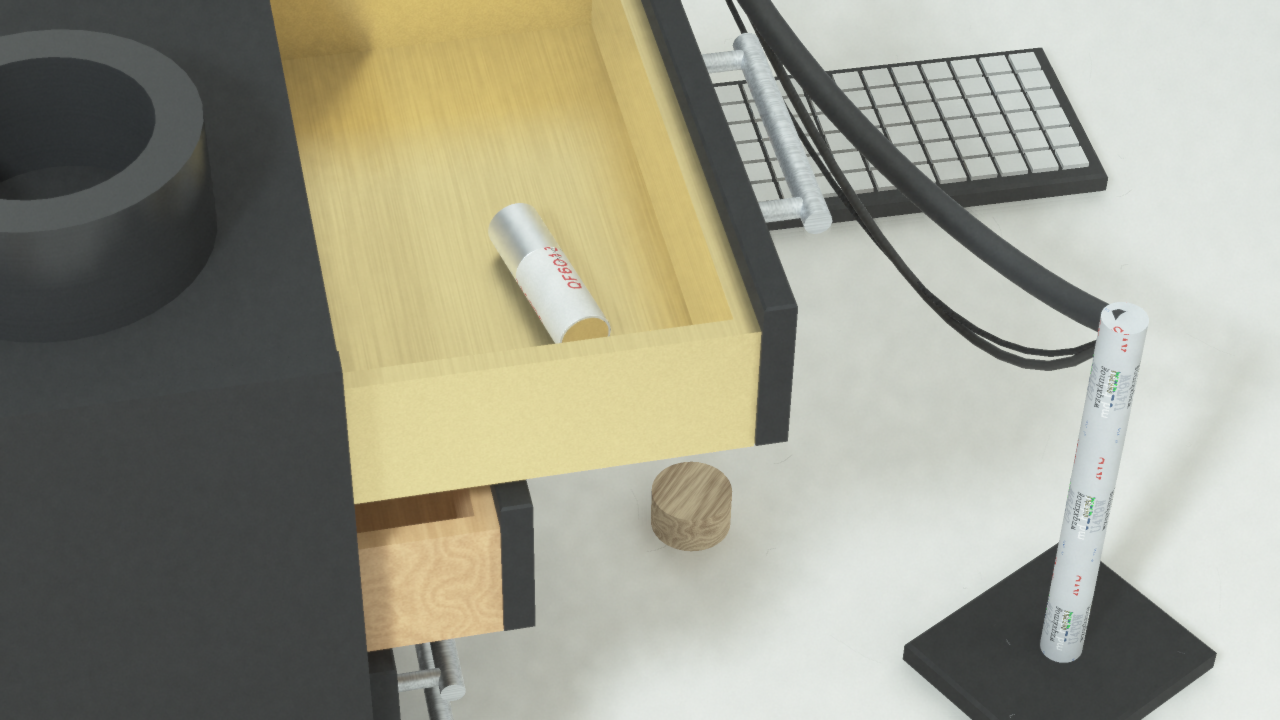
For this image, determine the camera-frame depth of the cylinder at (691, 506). 134.6 centimeters
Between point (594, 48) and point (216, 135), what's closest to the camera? point (216, 135)
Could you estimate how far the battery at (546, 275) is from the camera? 97.6 centimeters
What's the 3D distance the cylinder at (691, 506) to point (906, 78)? 39.6 centimeters
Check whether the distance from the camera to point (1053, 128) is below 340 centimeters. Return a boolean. true
